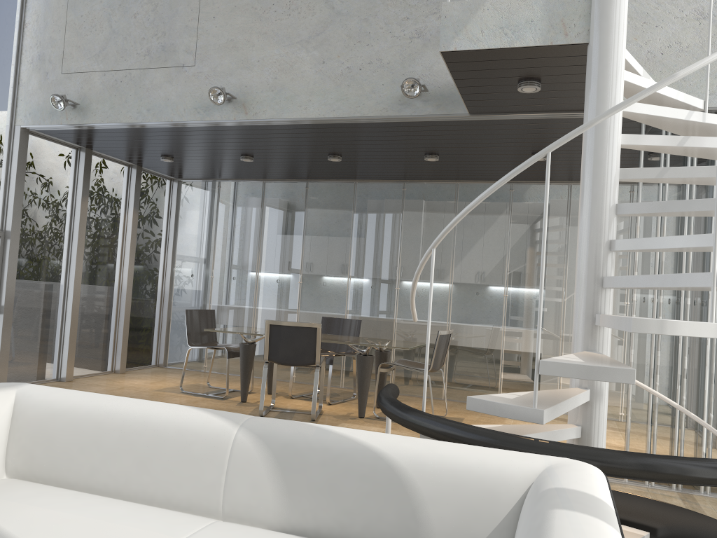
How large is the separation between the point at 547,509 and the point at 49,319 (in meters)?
6.65

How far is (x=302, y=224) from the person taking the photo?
27.1 ft

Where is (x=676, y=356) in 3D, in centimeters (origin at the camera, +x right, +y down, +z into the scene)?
(227, 62, 443)

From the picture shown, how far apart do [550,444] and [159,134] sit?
5168mm

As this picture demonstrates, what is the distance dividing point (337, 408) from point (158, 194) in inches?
164

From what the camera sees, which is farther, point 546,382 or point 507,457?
point 546,382

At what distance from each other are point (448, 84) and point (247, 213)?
14.1 ft

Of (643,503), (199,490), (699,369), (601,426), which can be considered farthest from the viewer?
(699,369)

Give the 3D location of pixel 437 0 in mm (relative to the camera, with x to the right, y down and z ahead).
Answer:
(645, -2179, 5038)

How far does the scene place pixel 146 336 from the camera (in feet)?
28.2

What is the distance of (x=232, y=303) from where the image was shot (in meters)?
8.55

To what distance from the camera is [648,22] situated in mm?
4538

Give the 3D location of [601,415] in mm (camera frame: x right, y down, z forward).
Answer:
(1284, 776, 3287)

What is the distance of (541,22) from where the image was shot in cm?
354

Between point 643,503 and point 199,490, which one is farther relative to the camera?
point 643,503

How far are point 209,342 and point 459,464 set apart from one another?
18.5 feet

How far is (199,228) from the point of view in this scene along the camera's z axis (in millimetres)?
8771

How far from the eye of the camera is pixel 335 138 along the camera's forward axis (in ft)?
19.5

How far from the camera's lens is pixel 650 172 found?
10.9 ft

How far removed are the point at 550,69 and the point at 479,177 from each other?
138 inches

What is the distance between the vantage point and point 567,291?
7234 millimetres

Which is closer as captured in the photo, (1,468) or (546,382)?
(1,468)

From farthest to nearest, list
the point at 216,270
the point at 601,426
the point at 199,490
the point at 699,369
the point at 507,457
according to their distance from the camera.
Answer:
the point at 216,270 → the point at 699,369 → the point at 601,426 → the point at 199,490 → the point at 507,457
